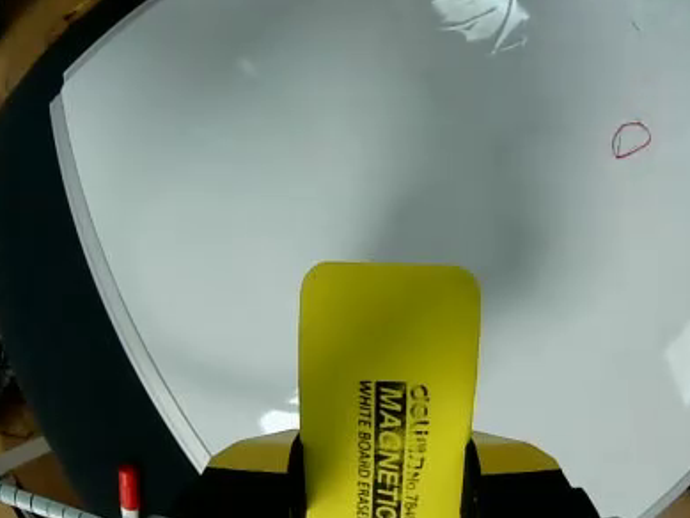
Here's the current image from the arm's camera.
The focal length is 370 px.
Question: Between the point at (359, 343) and the point at (474, 187), which is further from where the shot was taken?
[A] the point at (474, 187)
[B] the point at (359, 343)
Answer: A

Question: Is the point at (408, 144) farther from the camera than the point at (148, 2), or is it the other way around?
[A] the point at (148, 2)
[B] the point at (408, 144)
Answer: A

Question: Could you tell me how far apart the point at (408, 144) and the point at (657, 408) really are?
[A] 6 in
[B] 14 in
[C] 10 in
Answer: C

Question: Does the point at (660, 467) fall at a range of less than 4 in from the camera?
[A] No
[B] Yes
Answer: A

Question: So how far away from us is the point at (657, 408) in this picture?
[A] 4 in
[B] 7 in
Answer: B

